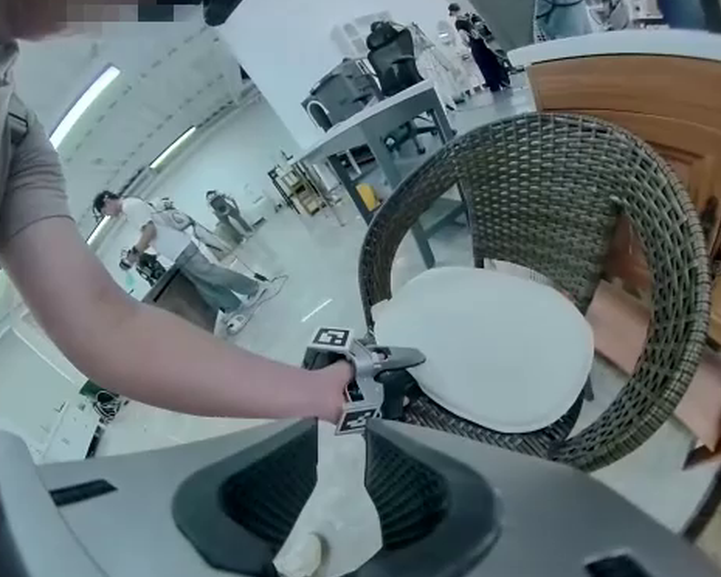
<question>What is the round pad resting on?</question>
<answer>The seat of the wicker chair</answer>
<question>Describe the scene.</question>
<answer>The view is of a bright indoor workspace, tilted at an angle, with a bare arm reaching across to a hand-held device fitted with black-and-white square markers. A woven armchair stands on the right near some wooden furniture. Further back there are tables, an office chair and several people standing or working.</answer>
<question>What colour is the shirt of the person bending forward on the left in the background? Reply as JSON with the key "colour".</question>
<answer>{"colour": "white"}</answer>
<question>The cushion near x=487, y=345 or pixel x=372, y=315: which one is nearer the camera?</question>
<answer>the cushion near x=487, y=345</answer>
